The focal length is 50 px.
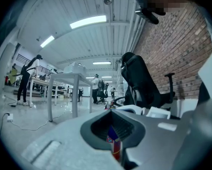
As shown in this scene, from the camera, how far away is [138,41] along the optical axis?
1.438 m

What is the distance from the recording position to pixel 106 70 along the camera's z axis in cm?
458.9

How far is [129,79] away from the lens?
0.568 m

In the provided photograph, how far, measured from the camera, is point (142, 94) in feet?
1.782

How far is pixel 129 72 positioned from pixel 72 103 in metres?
0.776

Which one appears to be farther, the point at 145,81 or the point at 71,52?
the point at 71,52

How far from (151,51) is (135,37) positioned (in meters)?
0.959

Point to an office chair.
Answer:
(142, 82)

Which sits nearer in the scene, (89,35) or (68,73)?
(68,73)

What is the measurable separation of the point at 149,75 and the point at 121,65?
0.355 metres

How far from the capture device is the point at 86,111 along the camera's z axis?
1313mm

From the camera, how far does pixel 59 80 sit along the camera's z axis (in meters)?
0.846

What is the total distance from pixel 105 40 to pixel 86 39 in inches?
33.63

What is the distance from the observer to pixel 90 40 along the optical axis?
6.569 feet

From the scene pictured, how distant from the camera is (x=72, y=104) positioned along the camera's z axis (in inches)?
22.70

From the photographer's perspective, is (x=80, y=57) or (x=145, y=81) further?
(x=80, y=57)

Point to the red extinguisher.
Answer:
[116, 149]

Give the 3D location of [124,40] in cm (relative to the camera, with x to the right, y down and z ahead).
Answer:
(83.2, -202.8, 190.6)

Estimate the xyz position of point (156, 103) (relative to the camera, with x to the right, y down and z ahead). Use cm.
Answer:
(51.4, 19.1, 39.9)
